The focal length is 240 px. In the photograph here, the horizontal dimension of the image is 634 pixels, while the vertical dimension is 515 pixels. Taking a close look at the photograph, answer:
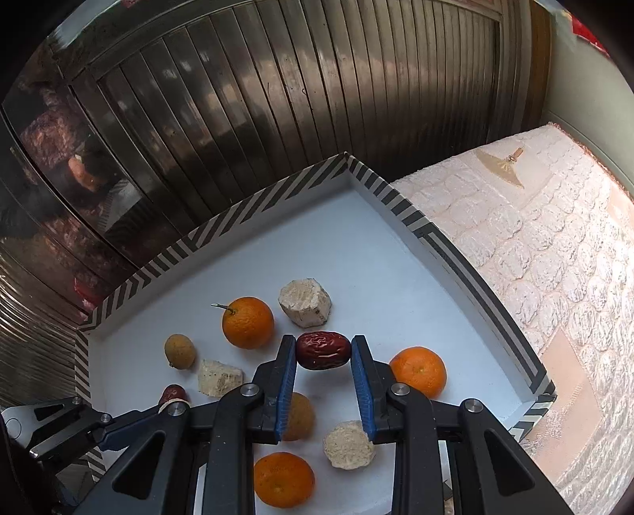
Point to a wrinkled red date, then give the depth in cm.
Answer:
(323, 351), 11.1 cm

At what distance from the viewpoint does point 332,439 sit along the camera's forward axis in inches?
4.17

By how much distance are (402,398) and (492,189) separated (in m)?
0.216

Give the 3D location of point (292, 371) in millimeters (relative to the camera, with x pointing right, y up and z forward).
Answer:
(-11, -39, 101)

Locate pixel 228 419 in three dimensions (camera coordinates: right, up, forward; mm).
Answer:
(-27, -42, 62)

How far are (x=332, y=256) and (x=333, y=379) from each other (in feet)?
0.284

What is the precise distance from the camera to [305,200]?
0.652ft

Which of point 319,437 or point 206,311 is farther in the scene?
point 206,311

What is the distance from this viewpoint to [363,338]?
11.5 centimetres

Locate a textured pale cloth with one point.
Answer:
[535, 258]

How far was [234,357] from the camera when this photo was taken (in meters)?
0.154

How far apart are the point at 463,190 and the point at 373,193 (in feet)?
0.305

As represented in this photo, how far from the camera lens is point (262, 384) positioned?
0.084 m

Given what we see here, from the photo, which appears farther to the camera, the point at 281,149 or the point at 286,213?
the point at 281,149

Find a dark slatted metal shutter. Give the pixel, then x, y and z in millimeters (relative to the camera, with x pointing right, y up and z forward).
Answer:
[277,119], at (-43, 171, 215)

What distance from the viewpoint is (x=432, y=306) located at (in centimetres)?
14.2

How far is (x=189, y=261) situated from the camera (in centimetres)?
18.9

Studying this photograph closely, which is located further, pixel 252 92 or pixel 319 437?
pixel 252 92

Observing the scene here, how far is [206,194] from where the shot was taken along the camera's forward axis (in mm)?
238

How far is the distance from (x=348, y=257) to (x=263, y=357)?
0.091m
